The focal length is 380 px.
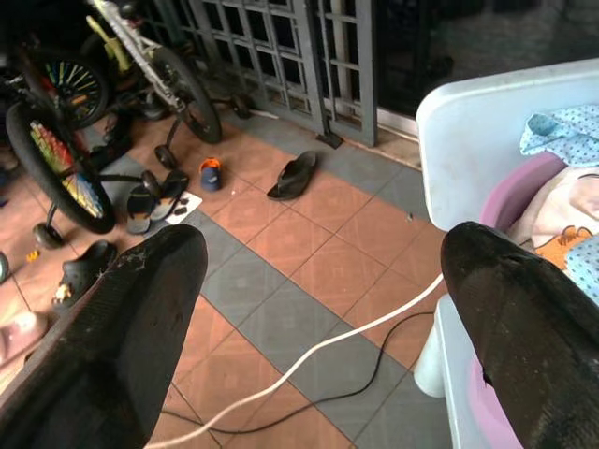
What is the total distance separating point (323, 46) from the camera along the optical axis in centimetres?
115.2

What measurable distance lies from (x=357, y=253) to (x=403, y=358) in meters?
0.300

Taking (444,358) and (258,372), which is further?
(258,372)

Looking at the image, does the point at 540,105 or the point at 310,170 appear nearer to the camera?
the point at 540,105

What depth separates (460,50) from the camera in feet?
3.382

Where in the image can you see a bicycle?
[56, 158]

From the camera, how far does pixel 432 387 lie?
774mm

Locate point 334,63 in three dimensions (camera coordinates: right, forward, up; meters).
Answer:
(0.096, 1.159, 0.487)

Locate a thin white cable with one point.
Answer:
(304,355)

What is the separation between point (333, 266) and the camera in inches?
40.48

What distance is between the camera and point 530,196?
0.359 metres

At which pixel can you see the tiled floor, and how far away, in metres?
(308, 234), 1.108 metres

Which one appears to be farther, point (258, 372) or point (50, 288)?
point (50, 288)

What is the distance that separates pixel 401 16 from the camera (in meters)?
1.056

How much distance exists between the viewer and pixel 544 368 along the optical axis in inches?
2.43

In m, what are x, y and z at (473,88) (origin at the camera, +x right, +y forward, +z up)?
(0.169, 0.376, 0.133)

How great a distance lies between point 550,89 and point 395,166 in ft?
2.813

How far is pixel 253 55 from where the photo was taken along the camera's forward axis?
4.435 ft

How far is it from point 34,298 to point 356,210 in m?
1.001

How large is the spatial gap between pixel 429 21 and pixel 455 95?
0.802m
